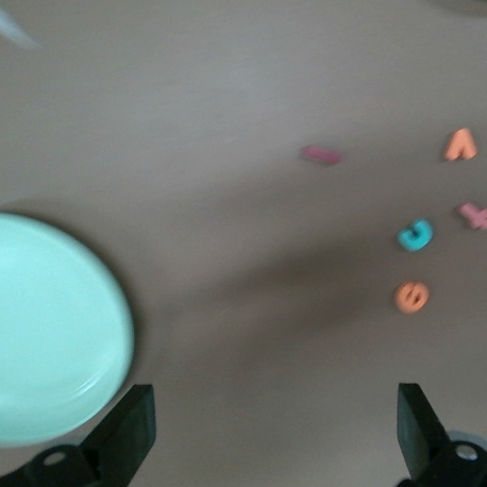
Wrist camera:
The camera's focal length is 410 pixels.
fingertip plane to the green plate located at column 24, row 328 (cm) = 17.6
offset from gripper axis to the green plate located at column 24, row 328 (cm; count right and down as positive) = [-22.4, 3.0]
